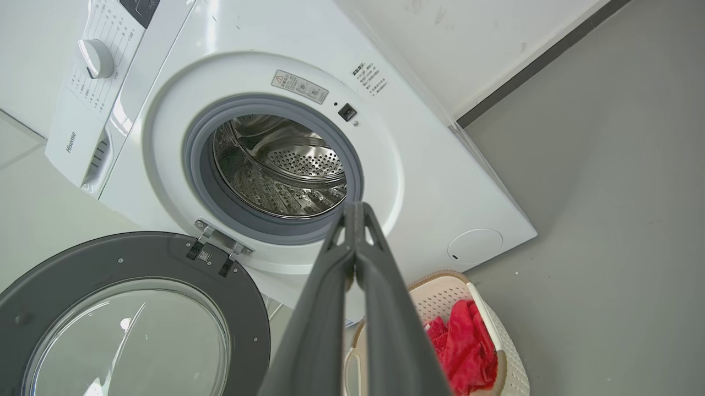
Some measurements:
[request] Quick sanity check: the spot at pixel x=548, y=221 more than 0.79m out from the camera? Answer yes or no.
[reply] No
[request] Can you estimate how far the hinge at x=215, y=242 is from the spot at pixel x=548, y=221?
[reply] 0.751m
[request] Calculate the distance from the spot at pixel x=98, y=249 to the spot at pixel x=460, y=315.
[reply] 0.678m
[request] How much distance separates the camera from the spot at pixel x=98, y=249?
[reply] 0.474m
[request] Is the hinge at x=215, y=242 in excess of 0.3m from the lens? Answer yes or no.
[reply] Yes
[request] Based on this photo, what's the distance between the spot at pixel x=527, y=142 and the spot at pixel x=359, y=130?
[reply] 0.591m
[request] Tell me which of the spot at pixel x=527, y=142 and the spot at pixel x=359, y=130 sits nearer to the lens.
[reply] The spot at pixel x=359, y=130
